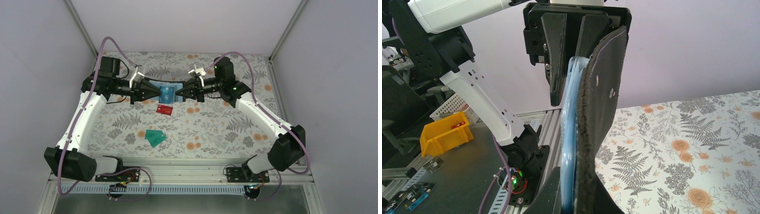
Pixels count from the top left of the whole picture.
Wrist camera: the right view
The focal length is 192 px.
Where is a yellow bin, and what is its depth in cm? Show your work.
Position in the image: (440, 137)
Edge pixels: (421, 145), (468, 125)
Apparent span = sqrt((468 - 421)^2 + (145 - 125)^2) = 51 px
Real span ≈ 19.0 cm
Distance = focal length * real span / apparent span = 192 * 19.0 / 51 = 71.5 cm
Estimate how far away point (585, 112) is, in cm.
7.4
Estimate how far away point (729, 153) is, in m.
0.447
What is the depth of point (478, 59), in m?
0.710
